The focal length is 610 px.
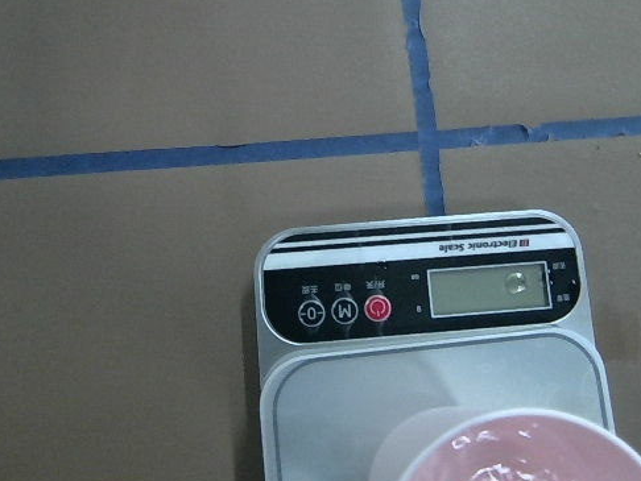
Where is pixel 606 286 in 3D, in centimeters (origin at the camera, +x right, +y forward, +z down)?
(13.8, 29.4, 2.2)

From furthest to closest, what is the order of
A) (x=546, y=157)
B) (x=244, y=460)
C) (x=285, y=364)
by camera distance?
(x=546, y=157)
(x=244, y=460)
(x=285, y=364)

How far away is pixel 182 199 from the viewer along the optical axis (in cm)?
29.4

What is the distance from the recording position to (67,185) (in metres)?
0.29

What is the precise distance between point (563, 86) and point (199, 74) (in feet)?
0.60

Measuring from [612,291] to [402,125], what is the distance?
13.0 cm

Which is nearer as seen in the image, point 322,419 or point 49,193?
point 322,419

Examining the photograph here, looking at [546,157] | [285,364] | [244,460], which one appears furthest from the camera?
[546,157]

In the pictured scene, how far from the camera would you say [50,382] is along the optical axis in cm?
28.2

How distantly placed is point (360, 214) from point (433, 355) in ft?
0.25

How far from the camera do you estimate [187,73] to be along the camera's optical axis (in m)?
0.30

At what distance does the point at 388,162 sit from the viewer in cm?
29.9

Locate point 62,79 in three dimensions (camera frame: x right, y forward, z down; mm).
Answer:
(-126, 300, -78)

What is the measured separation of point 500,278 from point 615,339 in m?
0.07

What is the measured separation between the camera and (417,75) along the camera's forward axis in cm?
30.5

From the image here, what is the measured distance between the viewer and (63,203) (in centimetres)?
29.2

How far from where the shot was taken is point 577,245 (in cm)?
27.5

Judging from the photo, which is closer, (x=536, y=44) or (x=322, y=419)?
(x=322, y=419)

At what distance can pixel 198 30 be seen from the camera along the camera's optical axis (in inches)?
12.01

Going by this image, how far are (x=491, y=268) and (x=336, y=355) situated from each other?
80 millimetres

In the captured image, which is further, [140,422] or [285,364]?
[140,422]

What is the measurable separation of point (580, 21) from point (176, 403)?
275 mm

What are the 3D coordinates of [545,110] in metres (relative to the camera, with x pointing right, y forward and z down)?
(0.113, 0.304, -0.066)
